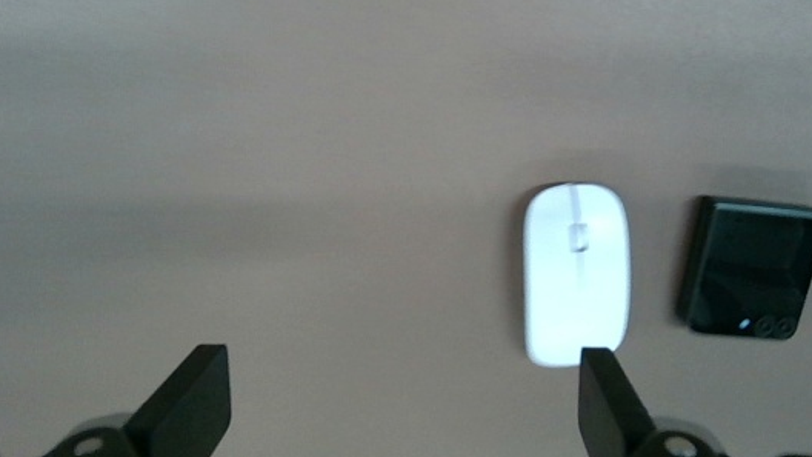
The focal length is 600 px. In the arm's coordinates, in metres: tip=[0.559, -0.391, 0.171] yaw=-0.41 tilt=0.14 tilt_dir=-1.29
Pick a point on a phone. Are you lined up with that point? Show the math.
Phone: pixel (752, 268)
Going straight down, the gripper lands at: (396, 206)
Error right in the image: about 0.209 m
Error up in the image: about -0.045 m
Image right, in the arm's axes = (cos(yaw), sin(yaw)) = (cos(-0.41), sin(-0.41)) = (0.917, -0.399)
Image up, in the arm's axes = (-sin(yaw), cos(yaw)) = (0.399, 0.917)
Move = error right * image right + error up * image up = 0.209 * (0.917, -0.399) + (-0.045) * (0.399, 0.917) = (0.174, -0.125) m
Goal = tip + move = (0.559, -0.391) + (0.174, -0.125) = (0.733, -0.516) m
Length of the move = sqrt(0.174^2 + (-0.125)^2) = 0.214 m
Lined up (within 0.02 m)? 0.214 >= 0.02, so no
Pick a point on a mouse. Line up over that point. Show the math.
Mouse: pixel (577, 273)
Going straight down, the gripper lands at: (396, 206)
Error right in the image: about 0.098 m
Error up in the image: about -0.036 m
Image right, in the arm's axes = (cos(yaw), sin(yaw)) = (cos(-0.41), sin(-0.41)) = (0.917, -0.399)
Image up, in the arm's axes = (-sin(yaw), cos(yaw)) = (0.399, 0.917)
Move = error right * image right + error up * image up = 0.098 * (0.917, -0.399) + (-0.036) * (0.399, 0.917) = (0.076, -0.072) m
Goal = tip + move = (0.559, -0.391) + (0.076, -0.072) = (0.635, -0.463) m
Length of the move = sqrt(0.076^2 + (-0.072)^2) = 0.105 m
Lined up before moving (within 0.02 m)? 0.105 >= 0.02, so no
